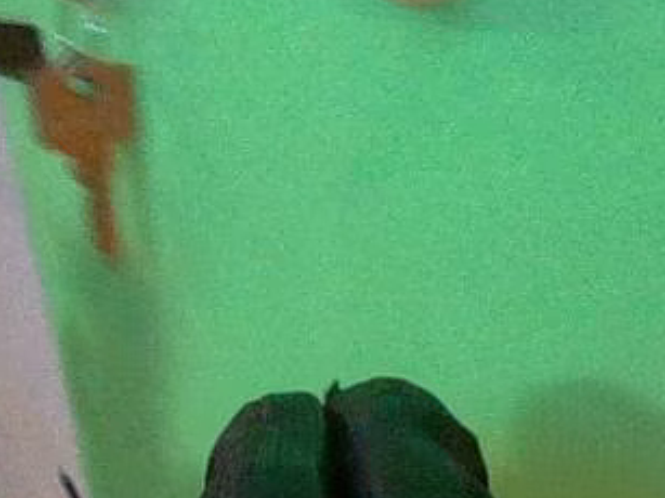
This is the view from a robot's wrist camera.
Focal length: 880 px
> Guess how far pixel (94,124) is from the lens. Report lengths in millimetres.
Looks like 204 millimetres.
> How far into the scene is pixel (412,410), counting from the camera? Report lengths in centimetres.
Close to 9.2 centimetres.
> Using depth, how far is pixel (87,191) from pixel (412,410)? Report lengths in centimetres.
Straight line: 14.7 centimetres.
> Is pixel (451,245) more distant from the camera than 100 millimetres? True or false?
True.
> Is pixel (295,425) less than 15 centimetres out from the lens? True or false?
True.
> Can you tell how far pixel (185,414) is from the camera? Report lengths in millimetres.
Roughly 256 millimetres from the viewpoint.
